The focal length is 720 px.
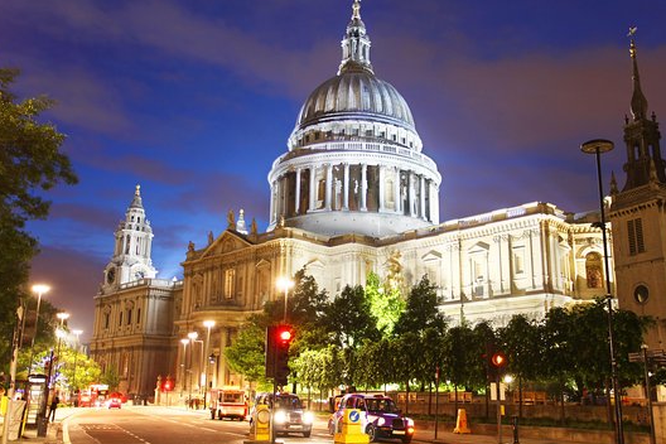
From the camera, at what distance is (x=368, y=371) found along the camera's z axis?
4474 cm

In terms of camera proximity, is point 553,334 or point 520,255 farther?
point 520,255

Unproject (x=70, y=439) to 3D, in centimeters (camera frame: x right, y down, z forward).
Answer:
(-1030, 853, 2868)

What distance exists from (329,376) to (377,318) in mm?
13591

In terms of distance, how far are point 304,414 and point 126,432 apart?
28.3ft

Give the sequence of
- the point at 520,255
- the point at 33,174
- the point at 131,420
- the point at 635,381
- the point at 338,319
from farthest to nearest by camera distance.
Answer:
the point at 520,255 → the point at 338,319 → the point at 131,420 → the point at 635,381 → the point at 33,174

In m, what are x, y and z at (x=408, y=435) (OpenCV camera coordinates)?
(2.91, 8.27, 27.91)

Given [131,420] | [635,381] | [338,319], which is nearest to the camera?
[635,381]

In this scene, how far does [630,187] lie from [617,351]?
25399 millimetres

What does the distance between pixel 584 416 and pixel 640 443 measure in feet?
16.4

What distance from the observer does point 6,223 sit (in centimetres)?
2206

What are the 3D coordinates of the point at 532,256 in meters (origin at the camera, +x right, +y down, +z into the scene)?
(18.92, 3.29, 67.87)

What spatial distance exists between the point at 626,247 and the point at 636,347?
21.8m

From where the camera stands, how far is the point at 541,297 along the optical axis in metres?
65.7

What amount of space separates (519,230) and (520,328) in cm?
3636

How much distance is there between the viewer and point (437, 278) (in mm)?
77914

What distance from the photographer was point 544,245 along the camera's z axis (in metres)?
67.1

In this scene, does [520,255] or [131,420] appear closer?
[131,420]

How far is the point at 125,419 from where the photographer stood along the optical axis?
153 ft

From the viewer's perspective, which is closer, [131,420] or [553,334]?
[553,334]

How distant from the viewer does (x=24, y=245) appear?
22.7 m

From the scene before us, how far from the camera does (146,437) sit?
96.7 feet

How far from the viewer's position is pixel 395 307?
64.1m
